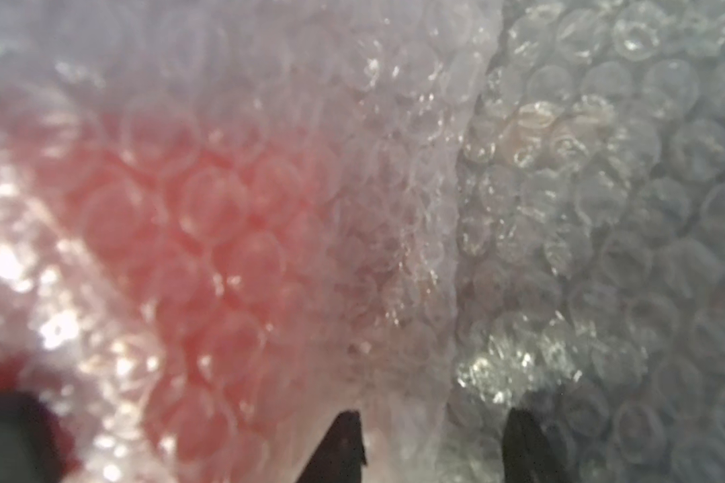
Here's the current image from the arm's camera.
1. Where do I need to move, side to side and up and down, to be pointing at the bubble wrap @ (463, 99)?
right: 0.3 in and up: 2.4 in
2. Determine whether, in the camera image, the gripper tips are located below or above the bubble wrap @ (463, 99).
below
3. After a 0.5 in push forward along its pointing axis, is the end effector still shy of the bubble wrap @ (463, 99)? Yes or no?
yes
